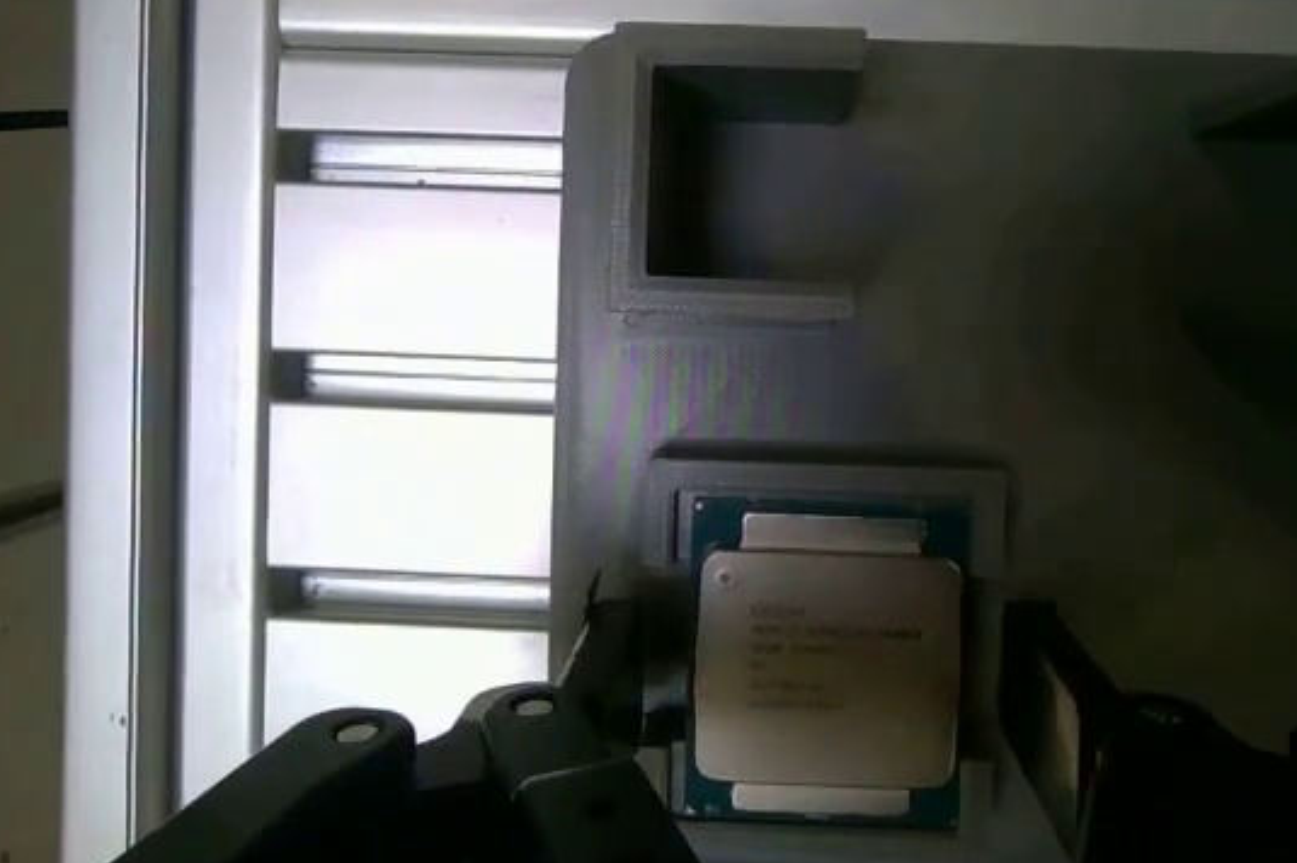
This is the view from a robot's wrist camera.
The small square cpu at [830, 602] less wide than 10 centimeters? yes
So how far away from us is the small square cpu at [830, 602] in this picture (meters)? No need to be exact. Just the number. 0.15
